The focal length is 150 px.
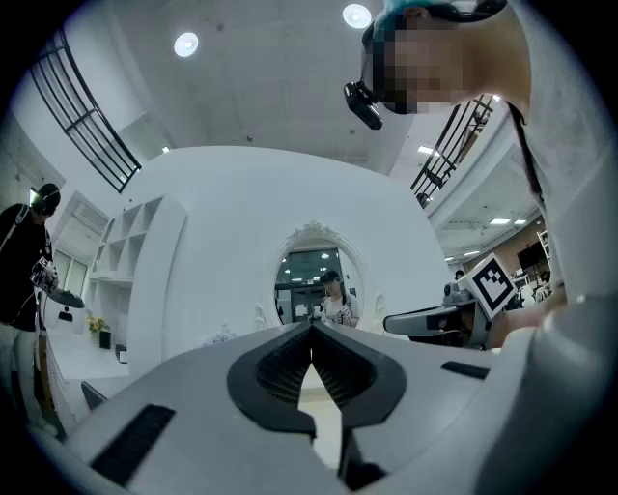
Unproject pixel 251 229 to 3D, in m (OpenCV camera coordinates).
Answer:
(-0.357, -0.124, 0.880)

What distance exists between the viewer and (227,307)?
680 mm

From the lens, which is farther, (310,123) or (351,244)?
(310,123)

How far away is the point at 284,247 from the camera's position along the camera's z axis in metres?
0.771

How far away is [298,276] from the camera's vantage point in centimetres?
76.7

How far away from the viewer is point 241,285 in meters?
0.731

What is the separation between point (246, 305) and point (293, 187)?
0.849 metres

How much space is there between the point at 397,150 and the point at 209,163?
4.956 m

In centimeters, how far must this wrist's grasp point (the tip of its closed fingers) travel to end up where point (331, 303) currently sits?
64.5

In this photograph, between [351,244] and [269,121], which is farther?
[269,121]

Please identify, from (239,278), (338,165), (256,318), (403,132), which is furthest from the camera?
(403,132)

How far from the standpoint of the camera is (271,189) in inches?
40.45

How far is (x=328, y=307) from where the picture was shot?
0.697 metres

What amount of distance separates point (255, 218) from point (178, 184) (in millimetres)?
1148

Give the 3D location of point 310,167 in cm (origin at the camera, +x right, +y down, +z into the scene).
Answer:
(1.9, -68.6, 113.4)

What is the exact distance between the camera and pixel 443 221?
1.940 meters

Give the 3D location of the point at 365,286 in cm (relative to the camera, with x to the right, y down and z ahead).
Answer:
(28.5, 18.6, 68.6)

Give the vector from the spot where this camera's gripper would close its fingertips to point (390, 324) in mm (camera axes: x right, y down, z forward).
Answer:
(115, 59, 77)

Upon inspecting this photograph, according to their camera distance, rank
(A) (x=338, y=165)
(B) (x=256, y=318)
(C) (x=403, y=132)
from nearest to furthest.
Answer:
(B) (x=256, y=318) < (A) (x=338, y=165) < (C) (x=403, y=132)

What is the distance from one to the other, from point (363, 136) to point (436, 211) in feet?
9.691

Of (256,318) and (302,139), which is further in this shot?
(302,139)

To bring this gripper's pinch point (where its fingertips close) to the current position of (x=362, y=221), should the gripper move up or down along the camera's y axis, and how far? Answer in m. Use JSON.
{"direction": "up", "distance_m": 0.226}

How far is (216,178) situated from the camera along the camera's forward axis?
3.712ft

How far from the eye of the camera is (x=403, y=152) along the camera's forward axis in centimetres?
362.8

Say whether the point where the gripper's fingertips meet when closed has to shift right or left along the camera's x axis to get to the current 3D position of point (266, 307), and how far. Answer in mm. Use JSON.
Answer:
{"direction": "left", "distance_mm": 207}

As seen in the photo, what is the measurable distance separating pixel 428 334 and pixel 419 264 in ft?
2.611

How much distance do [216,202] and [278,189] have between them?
0.498 metres
